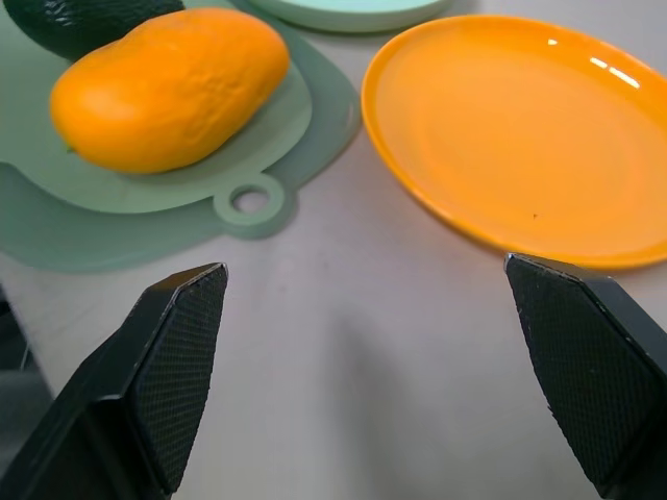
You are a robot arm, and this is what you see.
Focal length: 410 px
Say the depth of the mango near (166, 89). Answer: 15.7 centimetres
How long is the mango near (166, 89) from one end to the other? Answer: 10.6 centimetres
